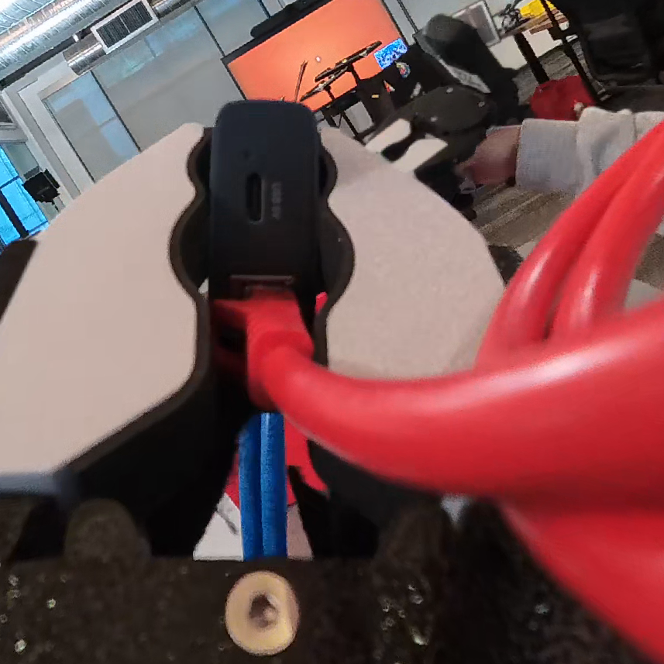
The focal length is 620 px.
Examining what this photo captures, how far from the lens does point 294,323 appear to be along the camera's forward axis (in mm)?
92

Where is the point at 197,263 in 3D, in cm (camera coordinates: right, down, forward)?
(-2.3, -1.2, 10.2)

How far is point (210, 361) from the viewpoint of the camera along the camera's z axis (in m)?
0.078

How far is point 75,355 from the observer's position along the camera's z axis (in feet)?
0.247

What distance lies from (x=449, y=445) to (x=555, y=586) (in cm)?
1.5

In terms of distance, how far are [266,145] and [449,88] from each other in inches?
20.73

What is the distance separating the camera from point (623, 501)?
0.171 feet

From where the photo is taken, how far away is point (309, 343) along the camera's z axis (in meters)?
0.088

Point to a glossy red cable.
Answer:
(414, 414)

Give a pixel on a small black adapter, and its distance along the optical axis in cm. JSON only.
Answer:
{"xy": [263, 193], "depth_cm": 9.9}

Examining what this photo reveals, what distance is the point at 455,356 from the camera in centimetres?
8.2

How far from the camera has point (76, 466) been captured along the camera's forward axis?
0.066 m

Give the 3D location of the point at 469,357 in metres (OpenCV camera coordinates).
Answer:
(0.016, 0.002, 0.082)

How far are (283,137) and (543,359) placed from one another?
0.196 ft

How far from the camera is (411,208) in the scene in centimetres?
10.2

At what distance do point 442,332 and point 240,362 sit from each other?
0.031m
